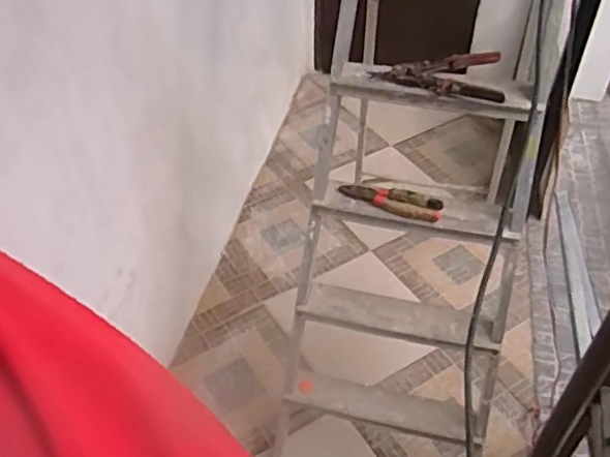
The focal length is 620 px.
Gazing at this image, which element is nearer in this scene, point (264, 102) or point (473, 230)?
point (473, 230)

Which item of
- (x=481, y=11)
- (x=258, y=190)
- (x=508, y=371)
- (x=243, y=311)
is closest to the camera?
(x=508, y=371)

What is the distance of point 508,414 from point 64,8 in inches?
56.53

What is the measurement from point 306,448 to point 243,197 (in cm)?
110.5

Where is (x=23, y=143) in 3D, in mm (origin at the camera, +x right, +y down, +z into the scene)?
(-454, -137, 995)

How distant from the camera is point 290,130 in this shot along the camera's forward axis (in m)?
2.675

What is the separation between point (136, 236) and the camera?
57.38 inches

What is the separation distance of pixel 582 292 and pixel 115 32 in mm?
1553

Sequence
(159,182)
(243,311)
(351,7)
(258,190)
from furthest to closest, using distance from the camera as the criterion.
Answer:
(258,190), (243,311), (159,182), (351,7)

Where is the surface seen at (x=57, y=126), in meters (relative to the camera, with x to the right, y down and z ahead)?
(-0.420, -0.173, 1.047)

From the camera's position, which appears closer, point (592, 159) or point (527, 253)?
point (527, 253)

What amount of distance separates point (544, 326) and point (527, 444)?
16.28 inches

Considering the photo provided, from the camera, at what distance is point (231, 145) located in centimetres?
231.4

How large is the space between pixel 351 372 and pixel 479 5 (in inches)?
68.12

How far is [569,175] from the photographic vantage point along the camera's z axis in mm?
2408

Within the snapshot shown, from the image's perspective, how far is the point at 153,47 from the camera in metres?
1.288

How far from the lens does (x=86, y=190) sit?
1.179 meters

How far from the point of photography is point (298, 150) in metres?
2.568

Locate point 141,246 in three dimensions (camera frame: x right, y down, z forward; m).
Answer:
(-0.394, 0.043, 1.484)

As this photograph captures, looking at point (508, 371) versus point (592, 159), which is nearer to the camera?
point (508, 371)

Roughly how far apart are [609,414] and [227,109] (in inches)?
63.30

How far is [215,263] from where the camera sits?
2062 millimetres

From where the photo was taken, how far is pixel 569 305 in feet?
6.251
